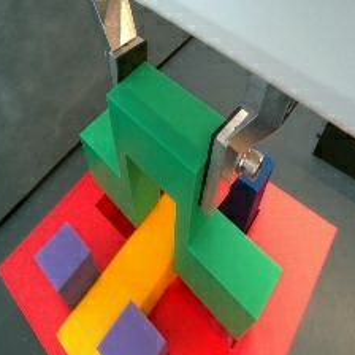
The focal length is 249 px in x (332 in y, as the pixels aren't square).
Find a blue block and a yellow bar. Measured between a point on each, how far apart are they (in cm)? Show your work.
Blue block: pixel (246, 195), depth ≈ 19.8 cm
Yellow bar: pixel (129, 294), depth ≈ 18.9 cm
Offset in the image plane ≈ 10.9 cm
Depth offset = 19.8 - 18.9 = 0.9 cm
Straight-line distance = sqrt(offset in the image plane^2 + depth offset^2) = sqrt(10.9^2 + 0.9^2) = 10.9 cm
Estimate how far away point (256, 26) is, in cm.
6.2
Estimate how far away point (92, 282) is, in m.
0.201
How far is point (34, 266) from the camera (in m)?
0.235
